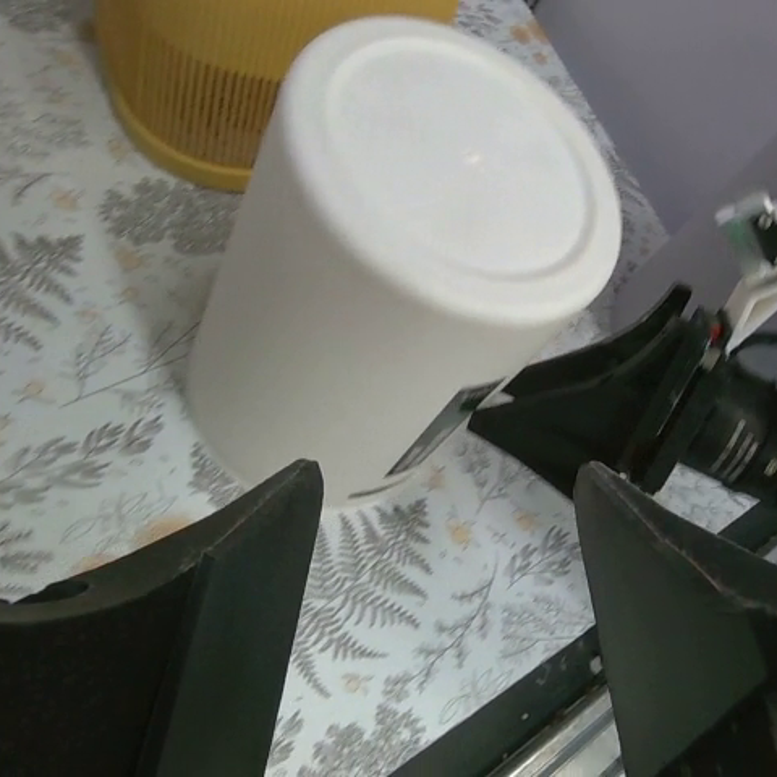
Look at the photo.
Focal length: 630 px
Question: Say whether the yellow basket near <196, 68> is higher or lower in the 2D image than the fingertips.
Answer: higher

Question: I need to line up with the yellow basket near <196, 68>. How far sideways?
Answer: left 16.9 centimeters

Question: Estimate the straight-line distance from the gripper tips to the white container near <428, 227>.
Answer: 11.8 centimeters

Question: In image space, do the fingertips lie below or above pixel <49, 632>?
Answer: above

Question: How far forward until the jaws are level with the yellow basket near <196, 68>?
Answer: 34.7 centimeters

